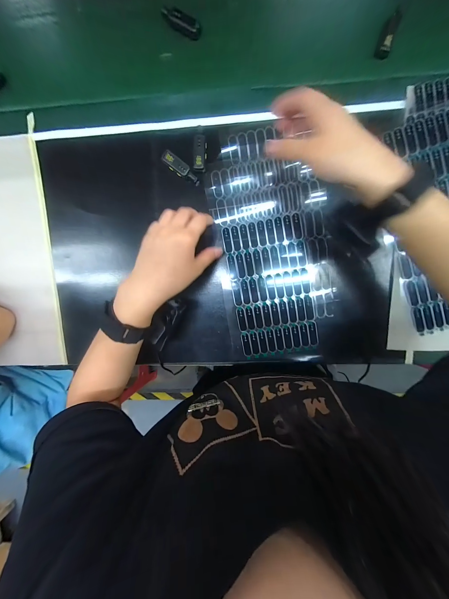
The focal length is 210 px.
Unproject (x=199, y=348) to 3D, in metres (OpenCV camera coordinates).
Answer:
(-0.041, 0.081, 0.345)

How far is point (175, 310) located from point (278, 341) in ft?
0.56

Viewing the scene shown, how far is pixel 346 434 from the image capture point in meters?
0.17

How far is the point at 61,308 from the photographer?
1.167 feet

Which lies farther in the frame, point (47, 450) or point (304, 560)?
point (47, 450)

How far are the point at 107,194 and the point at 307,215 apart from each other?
310 millimetres

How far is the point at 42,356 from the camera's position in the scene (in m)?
0.36

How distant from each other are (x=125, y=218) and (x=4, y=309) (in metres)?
0.25

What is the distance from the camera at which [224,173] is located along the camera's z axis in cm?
30.6

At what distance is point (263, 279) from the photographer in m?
0.32

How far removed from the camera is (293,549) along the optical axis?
4.85 inches

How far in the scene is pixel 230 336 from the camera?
335mm

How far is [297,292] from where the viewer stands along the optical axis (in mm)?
319

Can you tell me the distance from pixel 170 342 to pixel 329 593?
28.7cm

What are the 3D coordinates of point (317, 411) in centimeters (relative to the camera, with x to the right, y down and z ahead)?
(8.7, 10.5, 19.5)

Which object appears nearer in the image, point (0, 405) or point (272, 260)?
point (272, 260)

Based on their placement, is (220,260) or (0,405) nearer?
(220,260)

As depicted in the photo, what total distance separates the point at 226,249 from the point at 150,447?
26.1 cm

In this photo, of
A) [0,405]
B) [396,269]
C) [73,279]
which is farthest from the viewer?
[0,405]

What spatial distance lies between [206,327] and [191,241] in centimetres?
15.5

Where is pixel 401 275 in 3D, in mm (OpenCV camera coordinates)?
(264, -36, 310)

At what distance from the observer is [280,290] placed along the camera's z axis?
32.0 centimetres

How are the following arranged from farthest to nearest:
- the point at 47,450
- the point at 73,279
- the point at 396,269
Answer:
the point at 73,279 → the point at 396,269 → the point at 47,450
